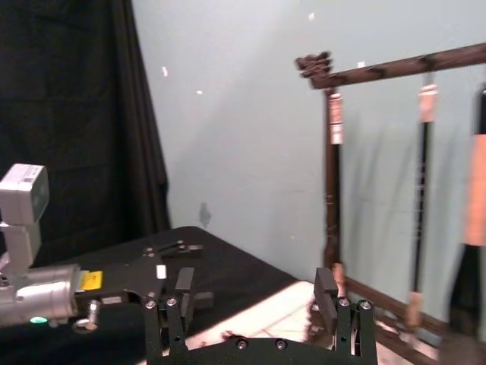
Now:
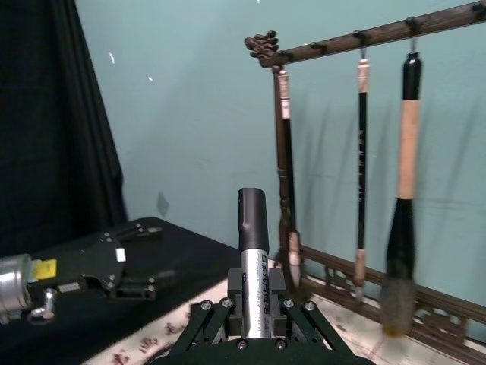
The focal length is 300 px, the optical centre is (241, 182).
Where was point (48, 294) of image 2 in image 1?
[93, 306]
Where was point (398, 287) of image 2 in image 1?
[461, 344]
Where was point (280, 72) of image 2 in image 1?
[332, 96]
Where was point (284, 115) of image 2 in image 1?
[334, 141]
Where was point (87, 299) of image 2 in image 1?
[128, 307]
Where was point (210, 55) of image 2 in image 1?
[260, 71]
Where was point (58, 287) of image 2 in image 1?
[102, 299]
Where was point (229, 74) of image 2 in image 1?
[278, 90]
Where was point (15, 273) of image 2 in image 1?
[65, 282]
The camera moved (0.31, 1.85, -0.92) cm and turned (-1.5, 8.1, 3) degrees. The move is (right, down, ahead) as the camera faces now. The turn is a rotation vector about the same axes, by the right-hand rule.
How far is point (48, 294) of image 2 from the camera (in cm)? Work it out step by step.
Match in image 1: (93, 306)
Lens distortion: small
With the camera's turn undone = (93, 306) rotated by (1.5, -8.1, -3) degrees = (45, 316)
Parallax in y = 316 - 294 = 22 px
Pixels from centre = 316 - 182 = 134 px
Depth = (focal length * move down - pixels from centre * move ahead) / parallax = (300 * 1.85 - 134 * (-0.92)) / 22 = (555 - (-123.28)) / 22 = 678.28 / 22 = 30.8 cm
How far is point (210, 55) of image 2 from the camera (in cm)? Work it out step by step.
Match in image 1: (260, 71)
Lens distortion: small
With the camera's turn undone = (260, 71) rotated by (1.5, -8.1, -3) degrees = (211, 62)
Parallax in y = 62 - 55 = 7 px, too small to triangulate
Depth by eye ≈ 57.0 cm
